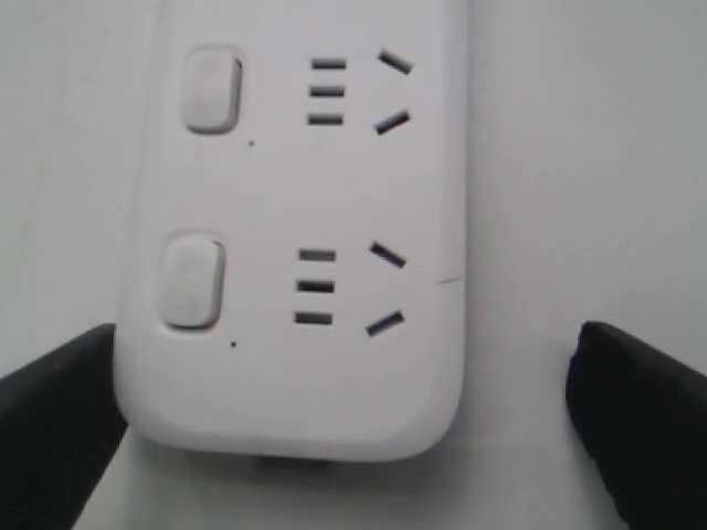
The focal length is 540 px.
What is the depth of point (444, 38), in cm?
11.9
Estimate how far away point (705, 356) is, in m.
0.129
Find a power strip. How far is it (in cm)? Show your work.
Pixel: (291, 322)
Edges: (135, 228), (464, 231)
Size in pixels = √((464 - 135)² + (231 - 228)²) = 329 px
Real size ≈ 6.8 cm
Distance = focal length · real size / size in pixels = 540 · 6.8 / 329 = 11.2 cm
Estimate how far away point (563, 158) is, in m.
0.141
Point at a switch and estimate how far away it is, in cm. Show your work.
Pixel: (212, 69)
Edges: (182, 90), (239, 90)
Size in pixels = 239 - 182 = 57 px
Real size ≈ 1.3 cm
Distance = focal length · real size / size in pixels = 540 · 1.3 / 57 = 12.3 cm
